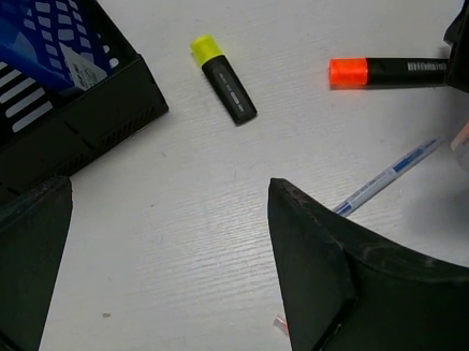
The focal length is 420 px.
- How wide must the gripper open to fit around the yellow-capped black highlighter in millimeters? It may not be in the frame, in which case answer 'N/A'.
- ~26 millimeters
